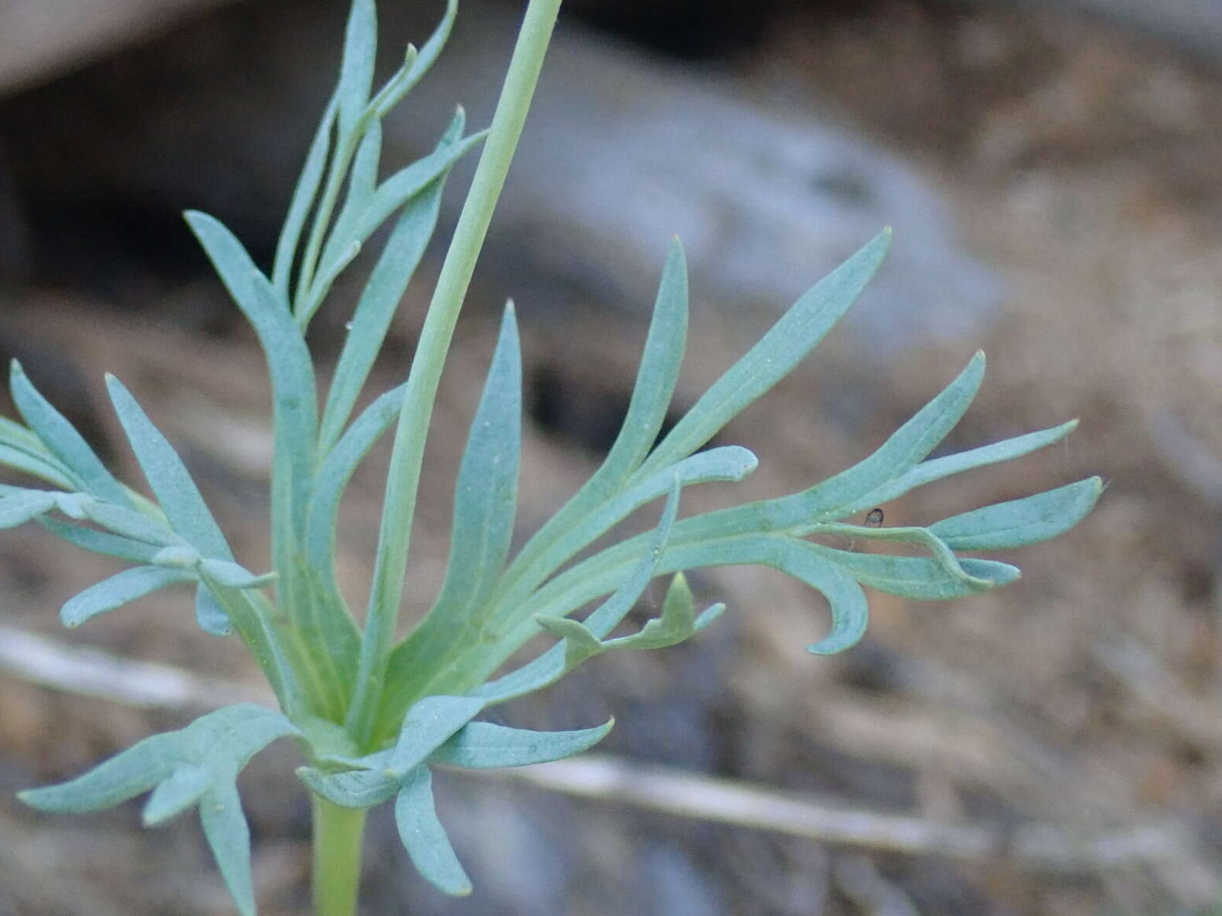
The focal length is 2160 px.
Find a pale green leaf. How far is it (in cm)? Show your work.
Position in the image: (773, 354)
Endpoints: (649, 471), (890, 239)
Size in the image = √((890 - 649)² + (471 - 239)²) = 335 px
Physical size ≈ 2.0 cm
Depth = focal length · physical size / size in the image = 2160 · 2.0 / 335 = 12.9 cm
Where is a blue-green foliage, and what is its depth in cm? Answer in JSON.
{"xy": [321, 469], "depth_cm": 13.9}
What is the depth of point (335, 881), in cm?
13.9
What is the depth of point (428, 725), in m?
0.12
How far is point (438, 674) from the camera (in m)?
0.14
